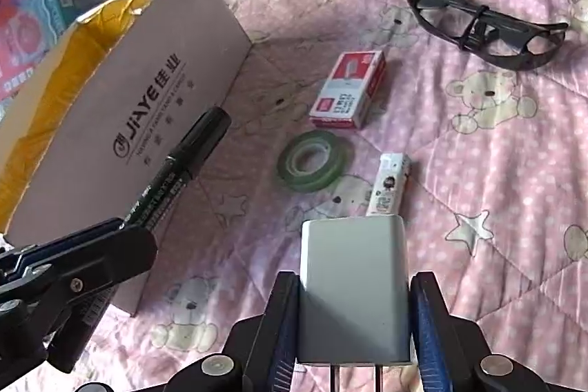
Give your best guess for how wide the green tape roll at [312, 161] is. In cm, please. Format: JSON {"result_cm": 5.0}
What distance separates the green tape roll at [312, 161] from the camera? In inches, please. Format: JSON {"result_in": 11.8}
